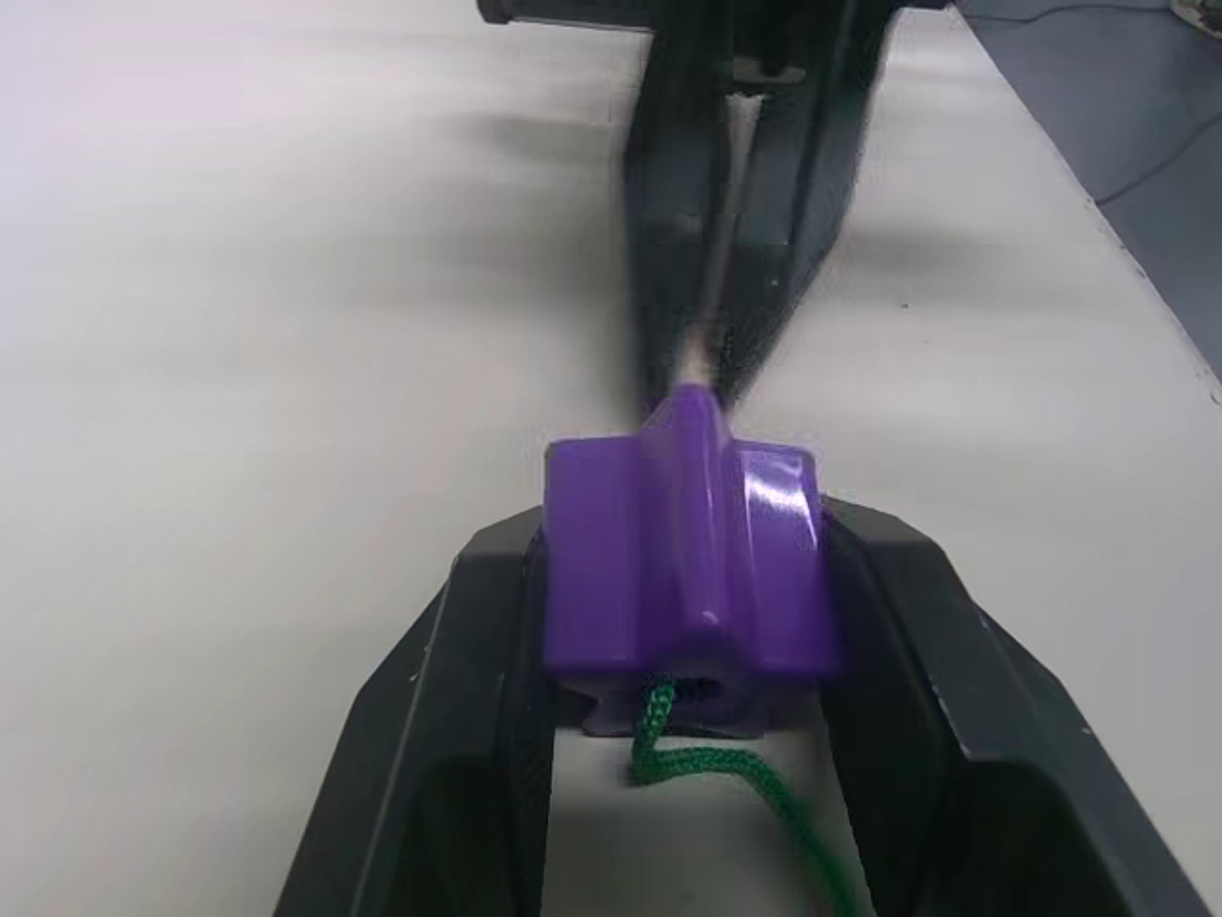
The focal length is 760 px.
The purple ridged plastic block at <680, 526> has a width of 2.9 centimeters.
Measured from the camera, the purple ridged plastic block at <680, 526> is 7.5 centimeters away.
